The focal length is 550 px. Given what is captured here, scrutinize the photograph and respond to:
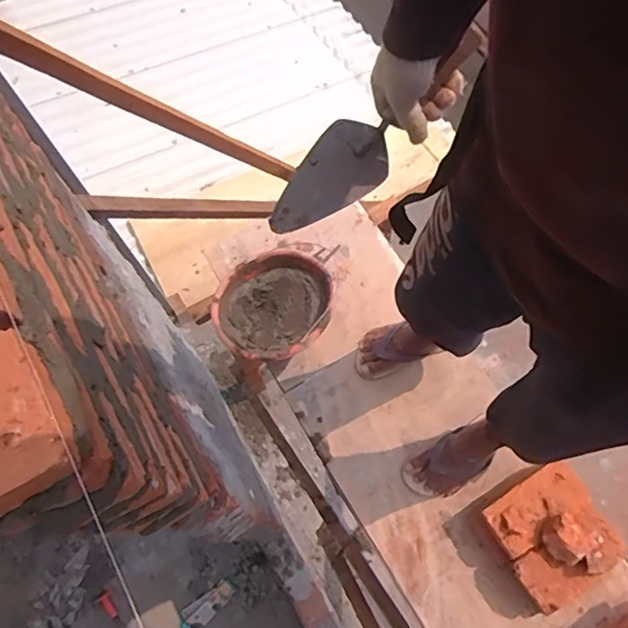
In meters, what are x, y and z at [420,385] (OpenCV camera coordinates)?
(0.234, 0.156, 1.216)

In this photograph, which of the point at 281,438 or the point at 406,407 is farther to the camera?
the point at 281,438

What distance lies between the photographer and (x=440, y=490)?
3.688ft

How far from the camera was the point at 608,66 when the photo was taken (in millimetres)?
243

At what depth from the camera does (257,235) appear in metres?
1.356

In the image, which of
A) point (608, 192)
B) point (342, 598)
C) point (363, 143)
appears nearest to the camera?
point (608, 192)

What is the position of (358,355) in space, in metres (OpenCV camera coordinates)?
(0.100, 0.093, 1.233)

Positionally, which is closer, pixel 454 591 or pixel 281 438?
pixel 454 591

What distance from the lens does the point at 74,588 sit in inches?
83.85

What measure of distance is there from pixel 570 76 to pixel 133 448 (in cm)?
50.6

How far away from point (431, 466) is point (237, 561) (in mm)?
1318

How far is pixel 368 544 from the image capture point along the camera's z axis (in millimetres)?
2197

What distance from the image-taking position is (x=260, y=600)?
211.3 centimetres

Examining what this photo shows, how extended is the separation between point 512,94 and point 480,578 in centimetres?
105.3

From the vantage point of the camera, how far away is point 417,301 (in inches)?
29.77

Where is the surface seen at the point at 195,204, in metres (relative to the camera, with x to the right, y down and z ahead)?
(-0.369, -0.341, 1.718)

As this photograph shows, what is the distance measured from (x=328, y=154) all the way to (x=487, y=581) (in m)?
0.882

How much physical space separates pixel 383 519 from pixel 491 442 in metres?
0.267

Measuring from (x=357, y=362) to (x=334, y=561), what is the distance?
564 millimetres

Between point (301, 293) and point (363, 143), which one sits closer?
point (363, 143)

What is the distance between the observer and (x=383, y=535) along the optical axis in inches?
43.74

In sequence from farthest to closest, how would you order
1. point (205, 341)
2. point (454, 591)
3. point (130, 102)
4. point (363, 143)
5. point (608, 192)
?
point (205, 341)
point (130, 102)
point (454, 591)
point (363, 143)
point (608, 192)

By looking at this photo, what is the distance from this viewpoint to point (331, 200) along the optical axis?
67.8cm
